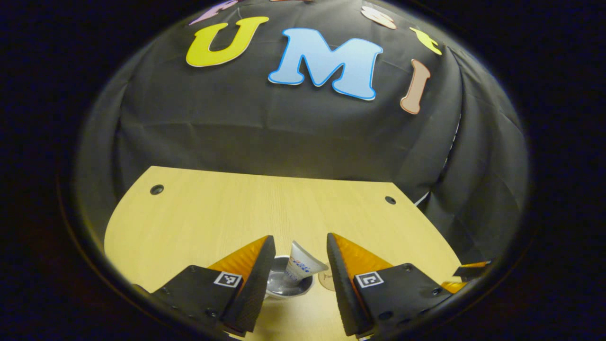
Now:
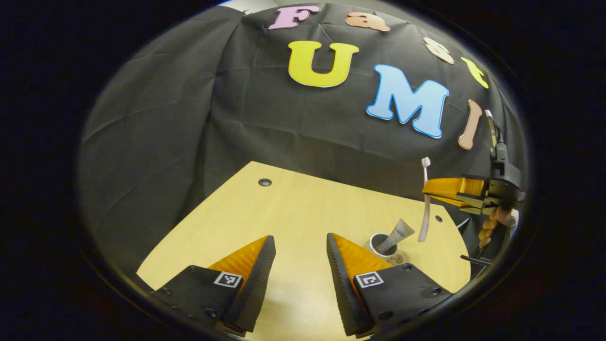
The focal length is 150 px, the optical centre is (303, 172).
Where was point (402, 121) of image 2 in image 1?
[317, 83]
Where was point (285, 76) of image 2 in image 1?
[182, 63]
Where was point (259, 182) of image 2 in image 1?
[152, 190]
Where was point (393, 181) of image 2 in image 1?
[318, 161]
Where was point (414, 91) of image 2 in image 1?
[333, 49]
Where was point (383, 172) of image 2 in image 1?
[301, 151]
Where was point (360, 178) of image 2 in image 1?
[273, 164]
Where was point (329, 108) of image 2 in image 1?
[222, 85]
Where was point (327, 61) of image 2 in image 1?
[229, 37]
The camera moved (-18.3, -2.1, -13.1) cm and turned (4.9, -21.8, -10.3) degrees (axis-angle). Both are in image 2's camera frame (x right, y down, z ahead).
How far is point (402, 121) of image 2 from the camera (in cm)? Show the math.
Match in image 1: (317, 83)
Lens distortion: too large to triangulate
Depth by eye ≈ 54.7 cm
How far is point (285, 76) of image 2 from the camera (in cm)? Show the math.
Match in image 1: (182, 63)
Lens distortion: too large to triangulate
Depth by eye ≈ 62.3 cm
